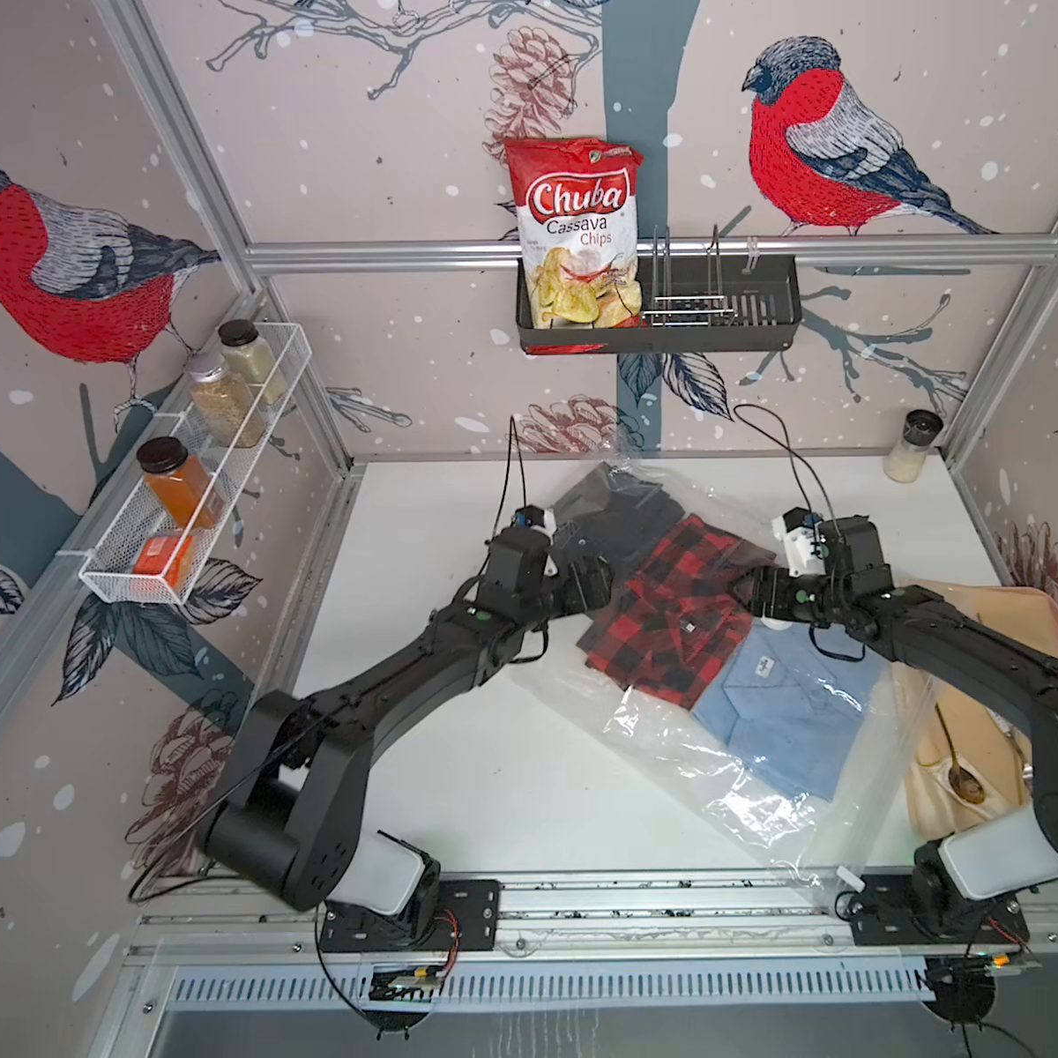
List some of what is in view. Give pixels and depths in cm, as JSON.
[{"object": "small orange box", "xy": [158, 557], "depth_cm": 68.2}, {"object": "spice jar black lid", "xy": [235, 333], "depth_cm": 81.7}, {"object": "red Chuba cassava chips bag", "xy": [576, 202], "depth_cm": 83.1}, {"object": "pepper grinder black cap", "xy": [920, 428], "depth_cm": 111.6}, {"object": "orange sauce jar", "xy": [175, 477], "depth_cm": 67.0}]
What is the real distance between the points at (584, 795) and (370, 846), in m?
0.339
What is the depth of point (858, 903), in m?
0.743
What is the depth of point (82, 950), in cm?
68.4
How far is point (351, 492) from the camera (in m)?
1.216
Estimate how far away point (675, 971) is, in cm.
71.6
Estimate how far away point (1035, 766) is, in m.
0.479
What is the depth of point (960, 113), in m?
0.846
